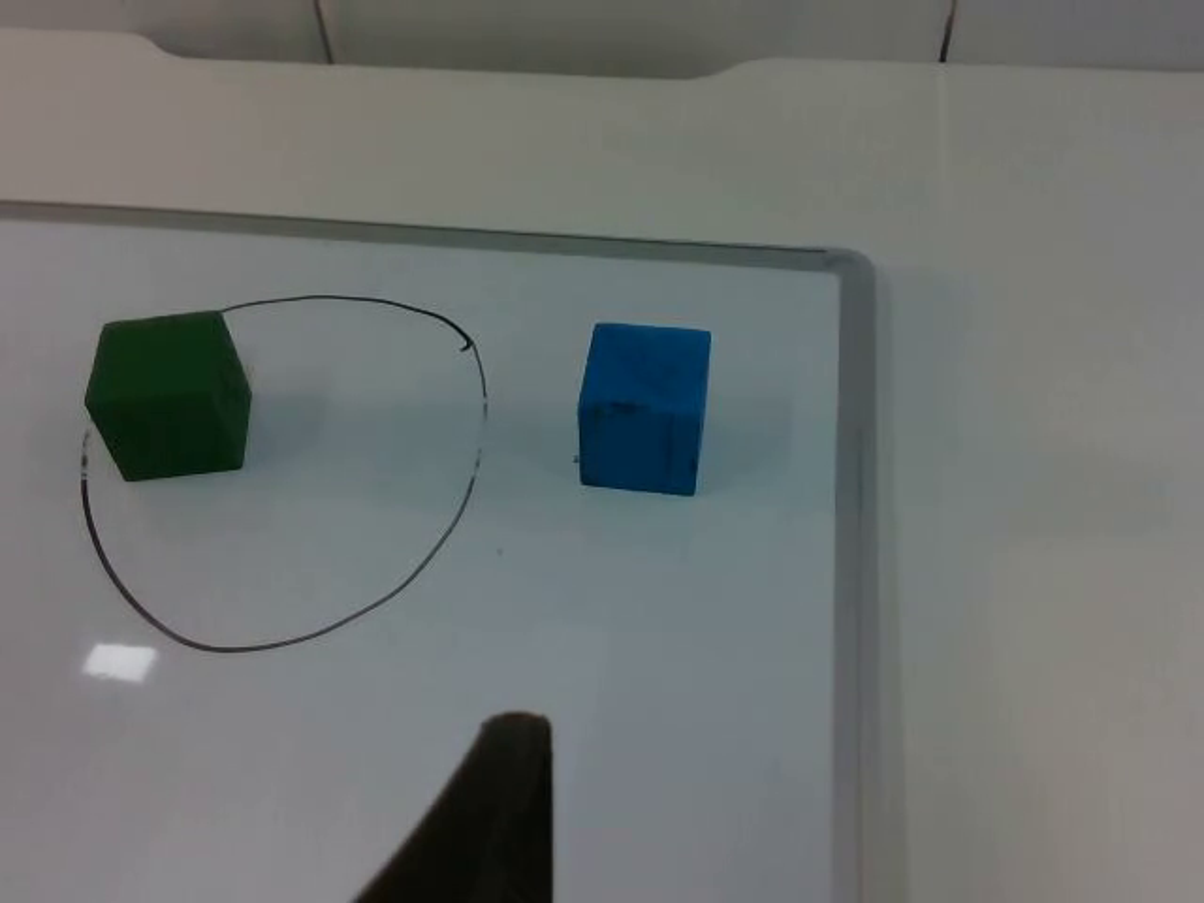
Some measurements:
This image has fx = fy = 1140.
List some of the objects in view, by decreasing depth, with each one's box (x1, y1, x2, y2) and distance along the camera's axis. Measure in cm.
1. green cube: [85, 312, 250, 482]; 45.7 cm
2. blue cube: [578, 324, 711, 495]; 44.7 cm
3. whiteboard: [0, 220, 873, 903]; 42.4 cm

